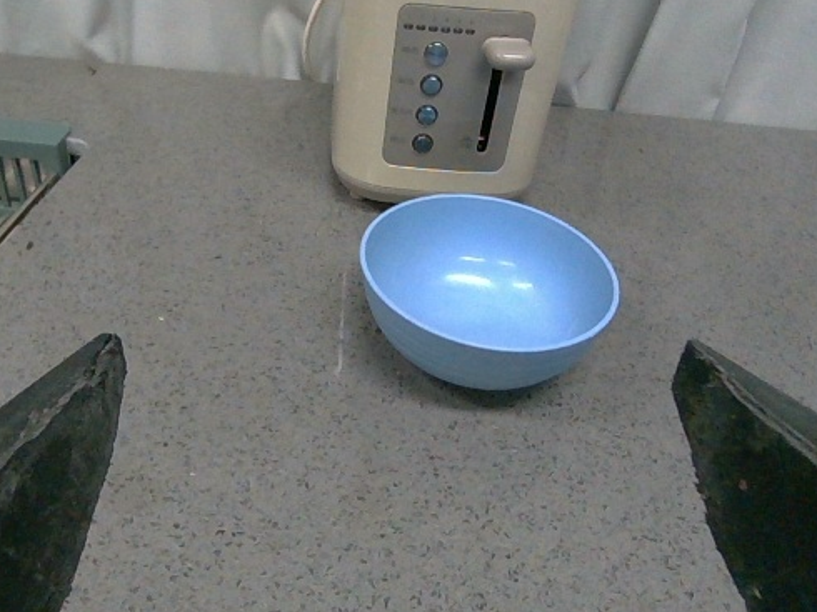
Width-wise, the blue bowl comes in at 13.1 cm.
